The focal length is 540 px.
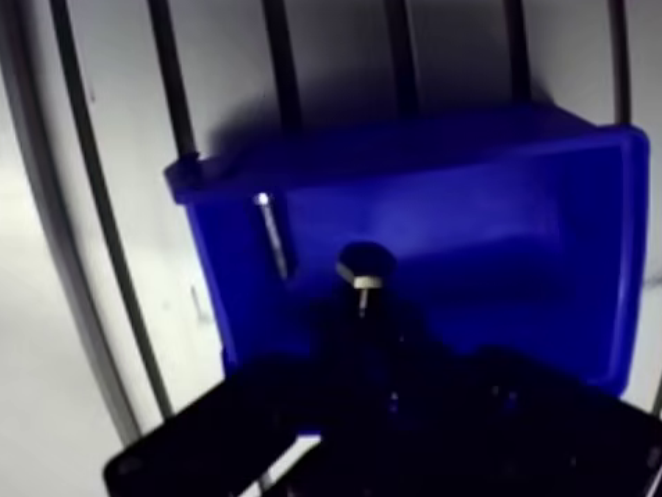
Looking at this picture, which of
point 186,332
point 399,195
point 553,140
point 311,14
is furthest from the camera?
point 186,332

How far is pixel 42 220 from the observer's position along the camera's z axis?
0.236 m

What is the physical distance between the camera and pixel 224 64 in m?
0.215

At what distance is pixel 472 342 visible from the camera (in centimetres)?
22.7

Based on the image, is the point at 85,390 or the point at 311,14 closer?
the point at 311,14

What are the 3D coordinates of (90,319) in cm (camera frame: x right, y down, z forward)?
(-13.0, 3.9, 26.7)

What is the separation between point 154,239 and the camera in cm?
24.9

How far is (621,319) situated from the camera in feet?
0.563

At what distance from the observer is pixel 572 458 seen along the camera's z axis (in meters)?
0.103

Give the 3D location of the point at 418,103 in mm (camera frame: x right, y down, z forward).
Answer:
(38, -61, 218)

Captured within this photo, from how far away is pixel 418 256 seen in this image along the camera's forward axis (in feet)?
0.791

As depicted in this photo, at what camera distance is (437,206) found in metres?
0.231

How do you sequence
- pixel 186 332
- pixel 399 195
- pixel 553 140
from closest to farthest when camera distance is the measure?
pixel 553 140, pixel 399 195, pixel 186 332

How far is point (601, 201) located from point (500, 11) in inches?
3.45

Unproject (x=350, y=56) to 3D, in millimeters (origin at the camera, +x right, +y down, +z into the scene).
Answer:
(9, -79, 211)

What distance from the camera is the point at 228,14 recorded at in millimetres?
206

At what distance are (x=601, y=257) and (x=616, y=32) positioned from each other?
0.344ft

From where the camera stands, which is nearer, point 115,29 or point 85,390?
point 115,29

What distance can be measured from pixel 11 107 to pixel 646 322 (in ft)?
1.114

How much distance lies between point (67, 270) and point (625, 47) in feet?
0.964

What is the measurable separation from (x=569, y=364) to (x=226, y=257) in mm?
149

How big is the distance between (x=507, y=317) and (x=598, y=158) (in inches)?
3.51
